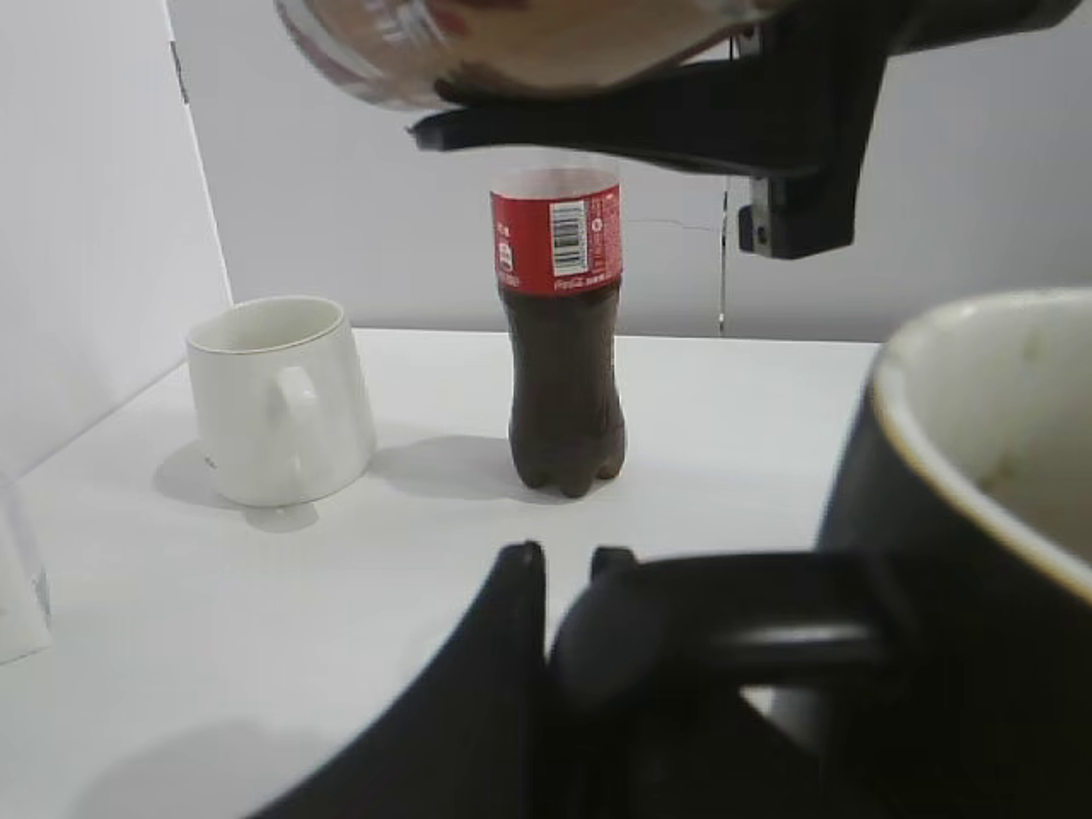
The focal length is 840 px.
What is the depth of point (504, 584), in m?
0.102
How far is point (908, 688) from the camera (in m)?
0.068
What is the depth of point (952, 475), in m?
0.067
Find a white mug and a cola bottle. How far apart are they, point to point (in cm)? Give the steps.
White mug: pixel (282, 401), depth ≈ 41.0 cm
Cola bottle: pixel (563, 342), depth ≈ 40.2 cm
Difference across the image ≈ 14.0 cm
Depth difference = 41.0 - 40.2 = 0.8 cm
Straight-line distance = √(difference across the image² + depth difference²) = √(14.0² + 0.8²) = 14.0 cm
